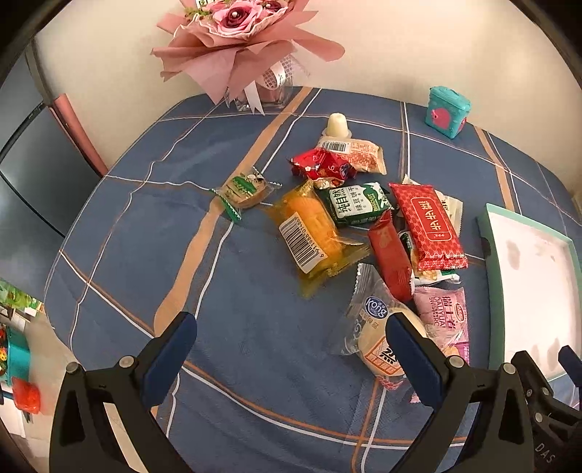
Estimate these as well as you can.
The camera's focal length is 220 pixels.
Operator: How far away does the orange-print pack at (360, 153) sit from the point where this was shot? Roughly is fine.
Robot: Looks like 26 cm.
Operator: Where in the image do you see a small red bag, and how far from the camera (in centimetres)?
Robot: (320, 166), 23 cm
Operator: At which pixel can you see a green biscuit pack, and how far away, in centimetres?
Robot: (355, 204), 23 cm
